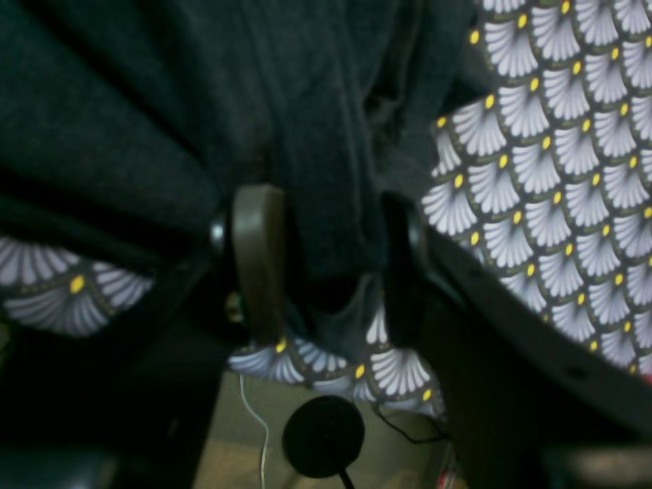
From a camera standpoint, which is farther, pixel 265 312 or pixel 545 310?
pixel 545 310

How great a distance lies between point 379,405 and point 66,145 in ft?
0.52

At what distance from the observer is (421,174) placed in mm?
136

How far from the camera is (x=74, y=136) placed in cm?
11.2

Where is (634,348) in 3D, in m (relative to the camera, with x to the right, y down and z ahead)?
(0.182, 0.061, 0.216)

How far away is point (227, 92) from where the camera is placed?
10.7 cm

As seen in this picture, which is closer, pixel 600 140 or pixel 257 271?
pixel 257 271

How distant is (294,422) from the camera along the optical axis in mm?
968

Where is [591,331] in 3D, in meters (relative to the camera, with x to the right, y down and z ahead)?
(0.149, 0.049, 0.206)

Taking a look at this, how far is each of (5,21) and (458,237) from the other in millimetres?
184

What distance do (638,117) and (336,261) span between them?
20.2cm

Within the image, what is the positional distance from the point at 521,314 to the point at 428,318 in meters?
0.02

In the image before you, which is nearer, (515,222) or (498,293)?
(498,293)

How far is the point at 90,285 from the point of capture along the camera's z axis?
0.441 ft

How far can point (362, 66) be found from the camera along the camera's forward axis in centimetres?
11.2

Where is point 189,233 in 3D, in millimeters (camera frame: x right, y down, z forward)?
(-43, -3, 117)

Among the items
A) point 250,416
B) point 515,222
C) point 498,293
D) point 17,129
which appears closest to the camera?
point 498,293

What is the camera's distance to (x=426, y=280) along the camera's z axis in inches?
3.20

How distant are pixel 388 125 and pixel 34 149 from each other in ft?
0.35

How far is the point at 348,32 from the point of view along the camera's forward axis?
108 mm

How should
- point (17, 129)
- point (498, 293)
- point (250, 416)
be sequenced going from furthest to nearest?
point (250, 416), point (17, 129), point (498, 293)

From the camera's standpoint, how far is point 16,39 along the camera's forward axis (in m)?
0.11

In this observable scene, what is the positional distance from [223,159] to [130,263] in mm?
56
